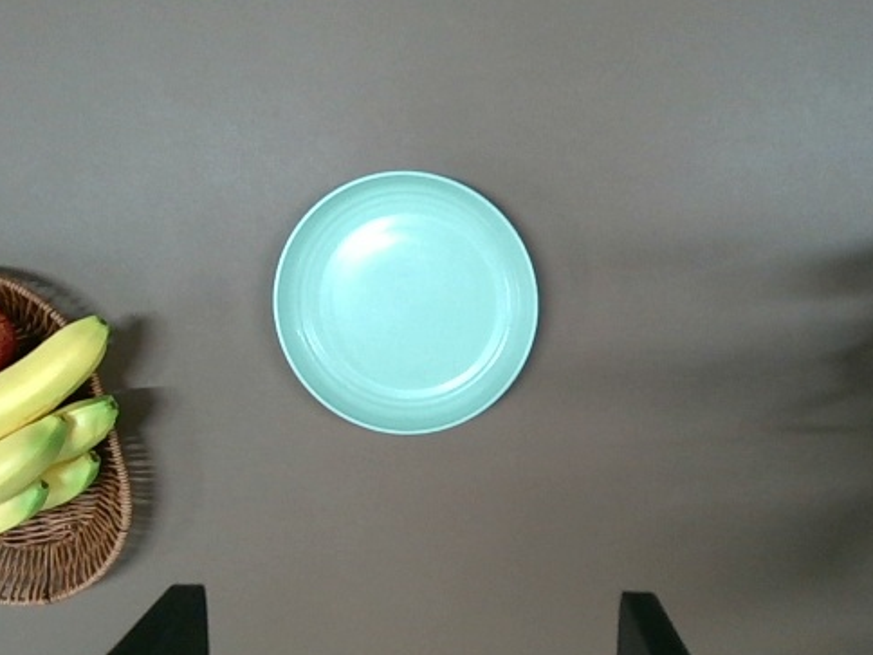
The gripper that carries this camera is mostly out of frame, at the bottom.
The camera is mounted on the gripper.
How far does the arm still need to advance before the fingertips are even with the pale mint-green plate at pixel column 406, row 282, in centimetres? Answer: about 38.6 cm
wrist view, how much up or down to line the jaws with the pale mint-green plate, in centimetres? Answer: up: 9.4 cm
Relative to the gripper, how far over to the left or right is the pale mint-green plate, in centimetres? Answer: left: 3.0 cm
